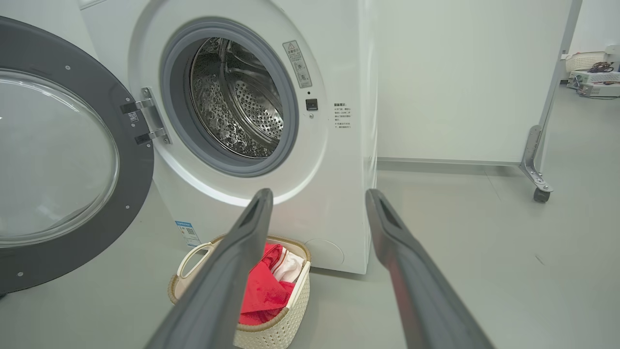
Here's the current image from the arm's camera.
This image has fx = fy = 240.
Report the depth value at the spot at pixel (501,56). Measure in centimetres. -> About 75.7 centimetres
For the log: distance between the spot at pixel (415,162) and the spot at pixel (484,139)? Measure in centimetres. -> About 30.4 centimetres
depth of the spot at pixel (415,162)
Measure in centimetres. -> About 115.4 centimetres
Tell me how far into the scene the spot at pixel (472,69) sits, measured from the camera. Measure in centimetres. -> About 80.4 centimetres
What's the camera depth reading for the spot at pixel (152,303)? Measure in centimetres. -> About 62.4 centimetres
